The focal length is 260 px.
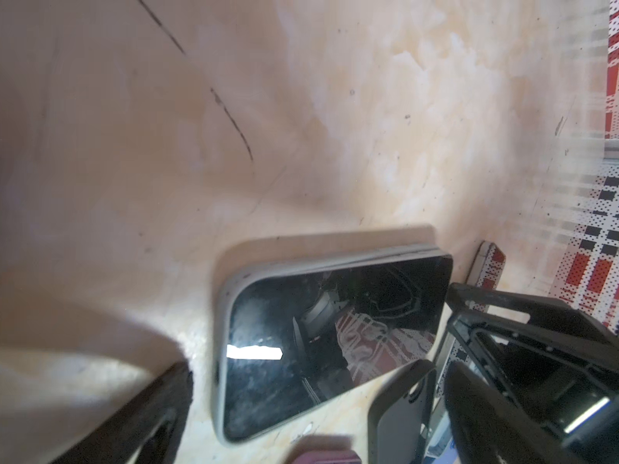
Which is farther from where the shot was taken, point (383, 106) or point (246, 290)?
point (383, 106)

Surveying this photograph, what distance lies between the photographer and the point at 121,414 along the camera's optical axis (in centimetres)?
7.0

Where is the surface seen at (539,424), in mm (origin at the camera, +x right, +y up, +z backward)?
(128, -100, -141)

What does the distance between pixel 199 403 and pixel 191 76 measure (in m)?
0.110

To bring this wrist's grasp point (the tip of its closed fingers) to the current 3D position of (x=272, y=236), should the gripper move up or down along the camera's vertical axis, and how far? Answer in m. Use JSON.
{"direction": "up", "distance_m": 0.048}

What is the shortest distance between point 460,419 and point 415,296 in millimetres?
79

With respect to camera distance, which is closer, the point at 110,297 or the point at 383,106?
the point at 110,297

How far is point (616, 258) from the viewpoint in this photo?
519 mm

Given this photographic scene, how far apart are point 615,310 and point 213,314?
0.772 m

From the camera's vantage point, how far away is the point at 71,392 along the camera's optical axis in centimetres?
7.9

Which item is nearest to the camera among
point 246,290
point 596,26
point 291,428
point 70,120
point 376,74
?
point 70,120

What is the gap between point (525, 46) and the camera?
0.192m

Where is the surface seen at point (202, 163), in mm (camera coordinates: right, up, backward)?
(-34, 20, -83)

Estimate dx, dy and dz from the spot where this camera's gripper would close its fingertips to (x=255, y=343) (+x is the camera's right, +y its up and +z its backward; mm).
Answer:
(-23, 10, -7)

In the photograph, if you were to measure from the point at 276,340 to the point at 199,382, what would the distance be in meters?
0.032

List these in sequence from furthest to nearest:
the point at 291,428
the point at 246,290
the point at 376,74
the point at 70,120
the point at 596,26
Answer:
1. the point at 596,26
2. the point at 291,428
3. the point at 376,74
4. the point at 246,290
5. the point at 70,120

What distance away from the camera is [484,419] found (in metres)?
0.071

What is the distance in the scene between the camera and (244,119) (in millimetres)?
87

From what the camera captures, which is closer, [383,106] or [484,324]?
[383,106]

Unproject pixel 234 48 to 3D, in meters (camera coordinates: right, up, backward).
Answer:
(-0.023, 0.052, -0.080)

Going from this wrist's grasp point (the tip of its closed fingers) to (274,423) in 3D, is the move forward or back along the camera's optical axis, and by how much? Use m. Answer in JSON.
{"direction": "forward", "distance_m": 0.022}

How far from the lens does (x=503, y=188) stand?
0.779 ft

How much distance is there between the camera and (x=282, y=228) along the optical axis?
0.107 metres

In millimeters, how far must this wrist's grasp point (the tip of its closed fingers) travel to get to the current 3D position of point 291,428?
72

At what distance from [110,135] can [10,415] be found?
0.074 metres

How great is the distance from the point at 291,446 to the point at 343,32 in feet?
0.630

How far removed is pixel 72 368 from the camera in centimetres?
7.7
